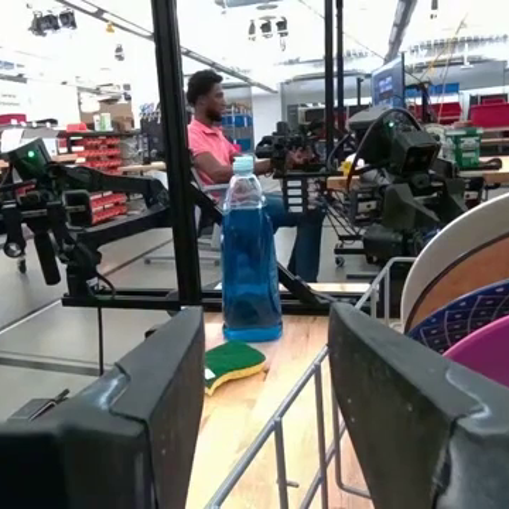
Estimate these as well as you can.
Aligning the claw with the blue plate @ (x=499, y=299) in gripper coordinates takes 11.1 cm to the right and 3.4 cm down.
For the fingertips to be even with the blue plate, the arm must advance 8.6 cm.
